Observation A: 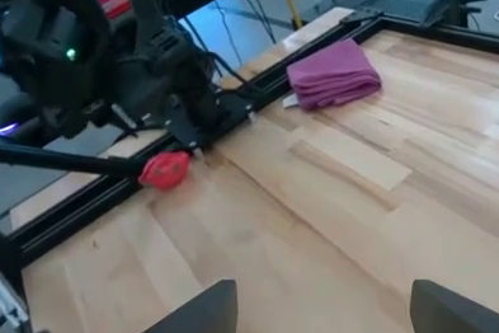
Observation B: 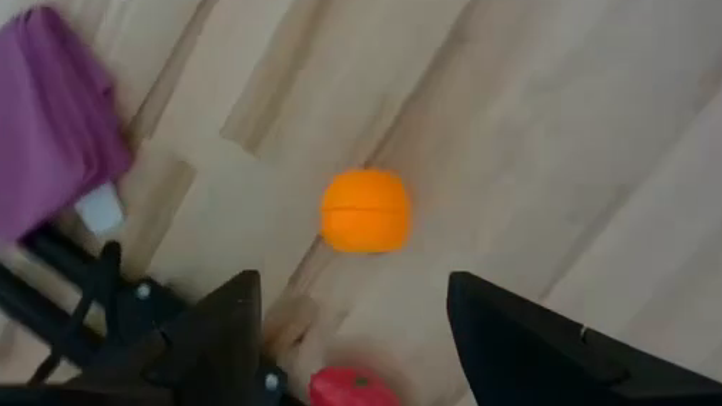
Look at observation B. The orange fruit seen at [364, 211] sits 25.0 cm from the camera.
